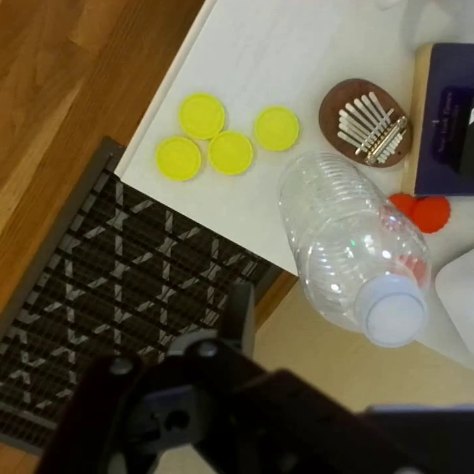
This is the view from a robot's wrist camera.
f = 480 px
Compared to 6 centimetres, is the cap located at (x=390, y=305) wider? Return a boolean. false
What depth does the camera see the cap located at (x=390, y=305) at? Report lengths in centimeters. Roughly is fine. From the viewpoint of this photo, the cap located at (x=390, y=305) is 18 centimetres away.
